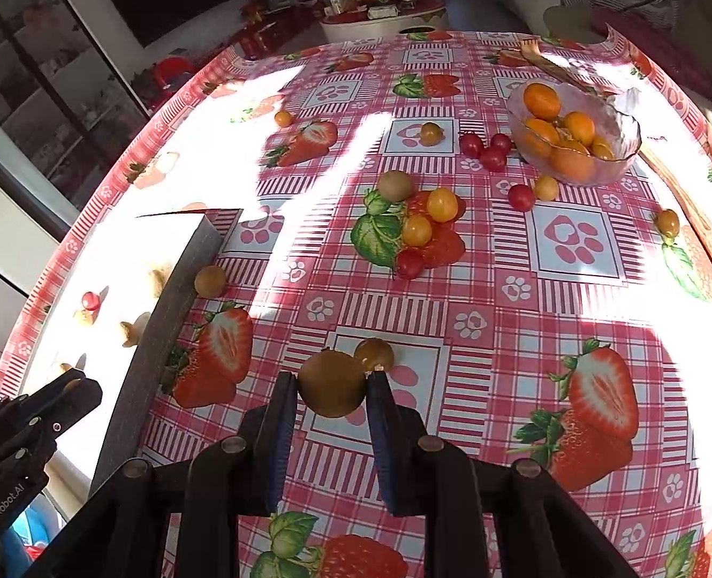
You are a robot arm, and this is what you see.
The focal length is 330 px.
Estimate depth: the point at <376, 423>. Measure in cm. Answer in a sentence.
The camera sees the point at <376, 423> at a depth of 8.8 centimetres.

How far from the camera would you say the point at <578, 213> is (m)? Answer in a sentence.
In camera coordinates, the point at <578, 213> has a depth of 0.207 metres.

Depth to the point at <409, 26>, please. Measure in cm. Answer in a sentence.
Relative to the camera, the point at <409, 26> sits at a depth of 126.3 centimetres.

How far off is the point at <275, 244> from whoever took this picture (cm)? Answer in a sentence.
In this image, the depth of the point at <275, 244> is roughly 25.9 centimetres.

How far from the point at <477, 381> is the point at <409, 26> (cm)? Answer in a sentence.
Measured point to point, the point at <409, 26> and the point at <477, 381> are 177.7 centimetres apart.

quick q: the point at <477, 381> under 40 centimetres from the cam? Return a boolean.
True

